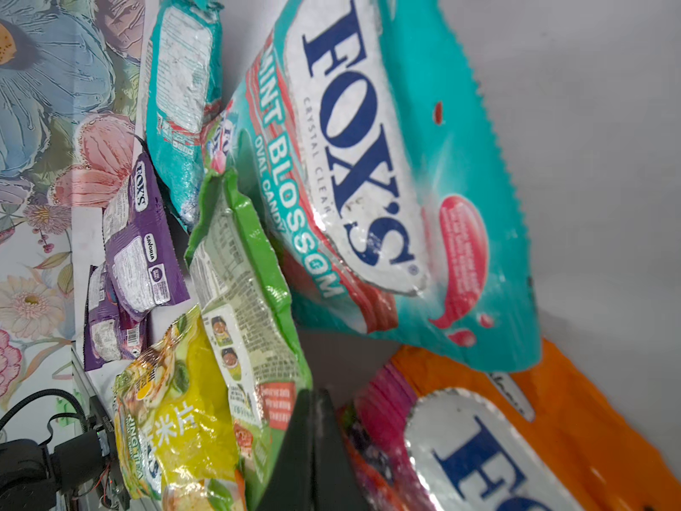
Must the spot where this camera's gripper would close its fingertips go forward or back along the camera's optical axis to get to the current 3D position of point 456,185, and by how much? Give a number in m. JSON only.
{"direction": "back", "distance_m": 0.018}

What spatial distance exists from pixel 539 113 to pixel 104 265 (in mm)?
439

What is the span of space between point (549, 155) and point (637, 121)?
0.02 metres

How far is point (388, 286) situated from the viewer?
0.09 metres

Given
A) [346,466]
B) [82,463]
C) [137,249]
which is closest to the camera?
[346,466]

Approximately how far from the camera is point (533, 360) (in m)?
0.08

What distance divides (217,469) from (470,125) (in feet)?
0.70

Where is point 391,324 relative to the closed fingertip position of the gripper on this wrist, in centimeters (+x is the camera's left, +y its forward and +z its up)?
(-2.8, 0.5, 2.4)

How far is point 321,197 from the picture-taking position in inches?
3.61

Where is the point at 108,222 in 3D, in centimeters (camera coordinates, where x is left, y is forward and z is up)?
(23.6, 26.5, 3.2)

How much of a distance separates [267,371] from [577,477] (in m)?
0.10

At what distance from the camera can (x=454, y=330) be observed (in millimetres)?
83

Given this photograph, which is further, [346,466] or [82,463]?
[82,463]

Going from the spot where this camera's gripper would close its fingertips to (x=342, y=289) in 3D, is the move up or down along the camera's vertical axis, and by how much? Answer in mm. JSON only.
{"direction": "up", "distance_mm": 35}

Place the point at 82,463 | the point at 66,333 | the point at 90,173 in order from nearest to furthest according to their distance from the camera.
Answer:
the point at 90,173
the point at 82,463
the point at 66,333

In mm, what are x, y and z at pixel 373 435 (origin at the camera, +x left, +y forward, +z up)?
(-12, 117, -66)

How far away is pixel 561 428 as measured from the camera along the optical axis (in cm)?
9.6

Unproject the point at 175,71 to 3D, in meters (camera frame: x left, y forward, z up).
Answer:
(0.101, 0.160, 0.106)

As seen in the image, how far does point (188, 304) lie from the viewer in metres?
0.24

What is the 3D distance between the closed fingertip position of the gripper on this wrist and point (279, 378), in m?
0.02

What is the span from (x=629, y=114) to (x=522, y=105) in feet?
0.08

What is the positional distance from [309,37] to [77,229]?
655 mm

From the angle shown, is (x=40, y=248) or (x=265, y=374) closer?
(x=265, y=374)

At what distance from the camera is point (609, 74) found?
0.09 metres

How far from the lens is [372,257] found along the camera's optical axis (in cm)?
8.8

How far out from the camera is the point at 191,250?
134 millimetres

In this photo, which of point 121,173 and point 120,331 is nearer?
point 121,173
